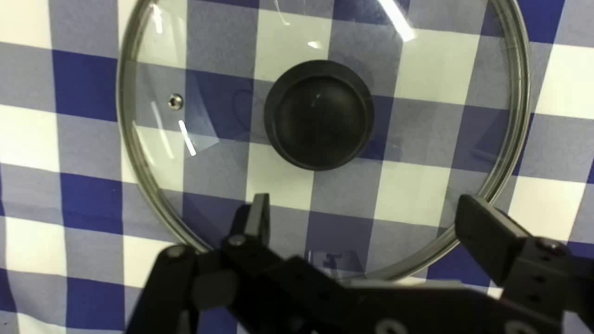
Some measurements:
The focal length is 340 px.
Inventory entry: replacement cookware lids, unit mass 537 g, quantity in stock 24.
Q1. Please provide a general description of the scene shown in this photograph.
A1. A round, transparent lid with a metal rim and a black central knob rests on a blue and white checked cloth. Bright reflections are visible on its clear surface. Parts of a black gripper extend into the view from the bottom edge.

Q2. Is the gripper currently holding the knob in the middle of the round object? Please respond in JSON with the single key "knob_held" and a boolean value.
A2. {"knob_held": false}

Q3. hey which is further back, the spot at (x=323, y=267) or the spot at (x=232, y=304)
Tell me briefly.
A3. The spot at (x=323, y=267), it's more distant.

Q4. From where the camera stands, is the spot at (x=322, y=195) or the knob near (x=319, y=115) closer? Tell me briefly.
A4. The knob near (x=319, y=115) is closest.

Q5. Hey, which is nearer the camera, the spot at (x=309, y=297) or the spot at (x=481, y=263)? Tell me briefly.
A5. Closer: the spot at (x=309, y=297)

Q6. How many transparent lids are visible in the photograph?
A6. There is one transparent lid visible.

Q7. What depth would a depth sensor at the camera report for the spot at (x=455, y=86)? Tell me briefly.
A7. It's 21.3 centimetres away.

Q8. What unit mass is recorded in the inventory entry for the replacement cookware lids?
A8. The recorded unit mass is 537 g.

